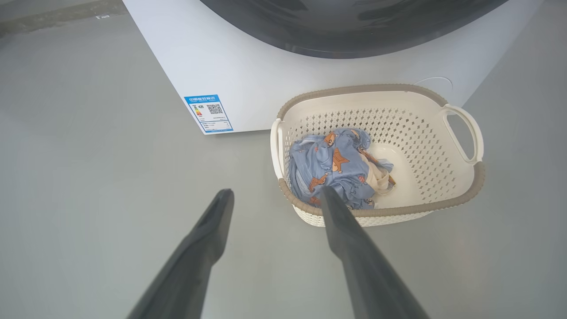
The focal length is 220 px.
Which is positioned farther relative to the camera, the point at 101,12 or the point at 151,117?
the point at 101,12

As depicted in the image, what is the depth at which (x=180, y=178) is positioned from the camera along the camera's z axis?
0.46 m

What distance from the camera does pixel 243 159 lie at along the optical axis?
47.5 centimetres

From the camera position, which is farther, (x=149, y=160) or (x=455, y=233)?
(x=149, y=160)

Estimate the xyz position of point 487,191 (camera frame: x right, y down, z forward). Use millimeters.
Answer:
(385, 63, 394)

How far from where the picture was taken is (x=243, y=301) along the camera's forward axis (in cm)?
34.0

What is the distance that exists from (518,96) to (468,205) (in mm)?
361

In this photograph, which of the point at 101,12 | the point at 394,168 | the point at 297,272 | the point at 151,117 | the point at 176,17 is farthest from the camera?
the point at 101,12

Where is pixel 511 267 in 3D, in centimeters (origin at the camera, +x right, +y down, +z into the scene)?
(36.6, 17.4, 32.7)

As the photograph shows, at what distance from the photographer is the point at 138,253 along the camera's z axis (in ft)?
1.28

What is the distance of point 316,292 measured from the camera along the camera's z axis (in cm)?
33.7

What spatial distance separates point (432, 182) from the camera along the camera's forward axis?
14.34 inches

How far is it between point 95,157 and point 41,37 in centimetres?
86.6

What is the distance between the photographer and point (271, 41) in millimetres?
287

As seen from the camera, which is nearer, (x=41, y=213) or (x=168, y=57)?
(x=168, y=57)

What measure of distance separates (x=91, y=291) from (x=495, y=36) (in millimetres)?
769

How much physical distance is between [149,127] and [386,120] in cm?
54.8

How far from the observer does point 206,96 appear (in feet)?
1.30

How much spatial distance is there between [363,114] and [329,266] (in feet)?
0.90

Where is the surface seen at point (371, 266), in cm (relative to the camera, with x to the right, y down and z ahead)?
(2.7, 3.2, 6.4)

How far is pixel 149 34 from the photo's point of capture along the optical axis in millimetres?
297

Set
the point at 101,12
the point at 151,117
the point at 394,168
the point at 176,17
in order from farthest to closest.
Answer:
the point at 101,12 → the point at 151,117 → the point at 394,168 → the point at 176,17

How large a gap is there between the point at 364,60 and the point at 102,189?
22.66 inches
